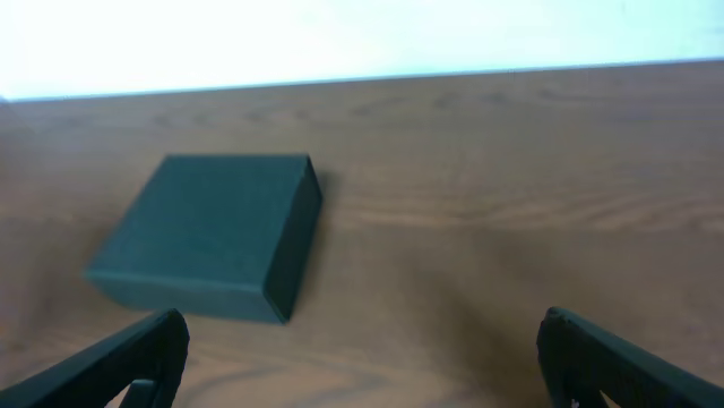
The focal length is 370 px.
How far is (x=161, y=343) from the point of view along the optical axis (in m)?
0.09

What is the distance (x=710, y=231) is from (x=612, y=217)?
9.3 centimetres

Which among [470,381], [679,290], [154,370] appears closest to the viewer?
[154,370]

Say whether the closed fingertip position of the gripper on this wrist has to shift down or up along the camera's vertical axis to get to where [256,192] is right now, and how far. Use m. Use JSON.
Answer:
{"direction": "up", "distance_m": 0.047}

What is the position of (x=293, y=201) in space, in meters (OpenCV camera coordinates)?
(-0.071, -0.001, 0.402)

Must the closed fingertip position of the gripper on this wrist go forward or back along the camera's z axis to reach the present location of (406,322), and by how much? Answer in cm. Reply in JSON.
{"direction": "forward", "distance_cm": 28.4}

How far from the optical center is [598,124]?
1.739 ft

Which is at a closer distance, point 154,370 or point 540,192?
point 154,370

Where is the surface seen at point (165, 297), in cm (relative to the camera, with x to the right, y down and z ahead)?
(-20.4, 10.0, 38.5)

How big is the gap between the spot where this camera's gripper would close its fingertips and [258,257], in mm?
279

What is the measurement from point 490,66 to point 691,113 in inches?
11.85

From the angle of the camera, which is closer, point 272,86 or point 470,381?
point 470,381

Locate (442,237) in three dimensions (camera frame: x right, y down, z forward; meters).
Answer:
(0.101, 0.042, 0.440)

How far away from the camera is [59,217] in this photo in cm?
56.0

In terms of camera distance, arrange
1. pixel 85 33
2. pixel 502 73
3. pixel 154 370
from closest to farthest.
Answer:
pixel 154 370
pixel 502 73
pixel 85 33

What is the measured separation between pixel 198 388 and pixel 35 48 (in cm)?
82.7

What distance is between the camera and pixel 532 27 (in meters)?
0.60

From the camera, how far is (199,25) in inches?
26.70

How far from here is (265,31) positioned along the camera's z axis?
0.67 m

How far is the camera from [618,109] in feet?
1.79

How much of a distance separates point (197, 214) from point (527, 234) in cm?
37.6

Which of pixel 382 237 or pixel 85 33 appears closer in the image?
pixel 382 237

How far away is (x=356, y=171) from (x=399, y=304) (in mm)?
214

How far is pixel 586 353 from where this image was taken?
7.3 centimetres

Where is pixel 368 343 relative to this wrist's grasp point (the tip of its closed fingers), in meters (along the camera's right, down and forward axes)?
(0.010, 0.108, 0.275)

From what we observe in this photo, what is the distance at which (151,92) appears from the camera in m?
0.79

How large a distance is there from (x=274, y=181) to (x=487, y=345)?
0.28 meters
